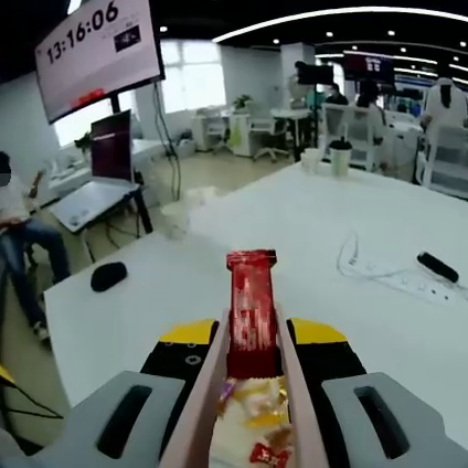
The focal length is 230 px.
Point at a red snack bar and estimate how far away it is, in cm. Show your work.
Pixel: (253, 308)
Edges: (229, 315), (275, 313)
Size in the image = √((275 - 229)² + (315 - 313)²) = 46 px
True size ≈ 2.5 cm
Distance = focal length · true size / size in the image = 230 · 2.5 / 46 = 12.5 cm
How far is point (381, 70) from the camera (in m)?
1.970
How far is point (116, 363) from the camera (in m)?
0.277
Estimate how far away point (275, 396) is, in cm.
22.7
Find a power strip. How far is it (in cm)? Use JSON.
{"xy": [383, 269], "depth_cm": 42.9}
